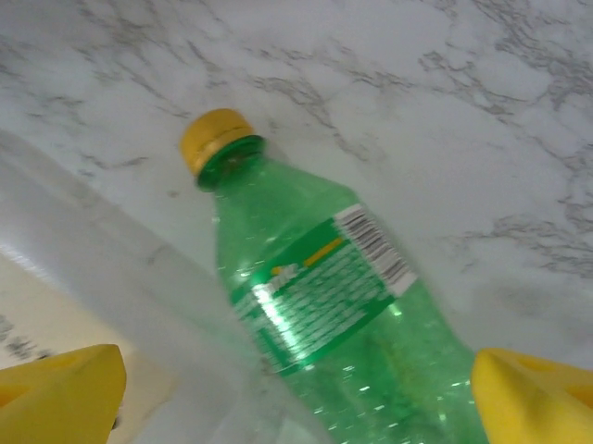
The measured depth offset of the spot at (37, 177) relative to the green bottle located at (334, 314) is 5.6 centimetres.
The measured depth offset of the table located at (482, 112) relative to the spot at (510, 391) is 10.0 centimetres.
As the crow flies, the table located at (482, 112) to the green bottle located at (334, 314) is 13.7 centimetres.
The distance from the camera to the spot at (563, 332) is 16.9 centimetres.
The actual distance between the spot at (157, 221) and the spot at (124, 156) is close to 3.3 centimetres.
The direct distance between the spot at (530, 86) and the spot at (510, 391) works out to 16.5 centimetres.
